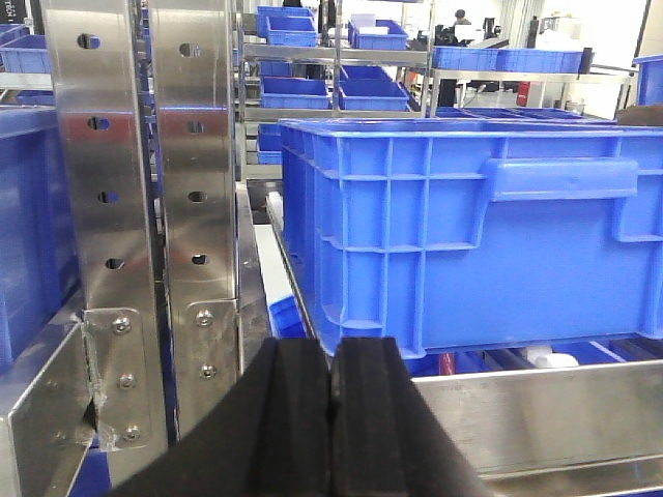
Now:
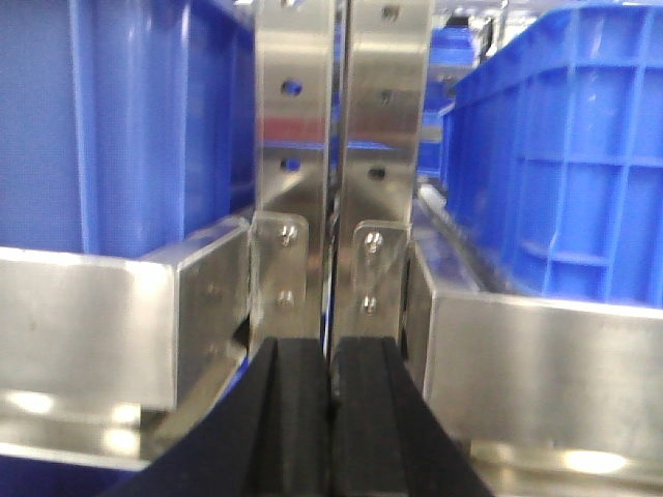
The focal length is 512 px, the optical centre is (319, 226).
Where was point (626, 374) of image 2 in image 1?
hidden
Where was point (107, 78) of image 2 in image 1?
out of view
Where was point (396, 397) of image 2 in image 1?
on the gripper
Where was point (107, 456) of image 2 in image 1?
out of view
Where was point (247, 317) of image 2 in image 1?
[90, 401]
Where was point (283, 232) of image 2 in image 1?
[116, 321]
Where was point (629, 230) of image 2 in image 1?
[395, 298]
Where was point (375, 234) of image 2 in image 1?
[205, 310]
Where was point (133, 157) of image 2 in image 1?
out of view
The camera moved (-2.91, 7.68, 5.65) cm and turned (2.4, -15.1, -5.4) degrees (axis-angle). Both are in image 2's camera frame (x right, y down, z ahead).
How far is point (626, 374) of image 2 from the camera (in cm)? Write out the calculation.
Same point in image 1: hidden, so can't triangulate
Depth ~ 23.8 cm
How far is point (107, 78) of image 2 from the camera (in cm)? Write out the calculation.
Same point in image 1: out of view, so can't triangulate
Depth ~ 27.3 cm
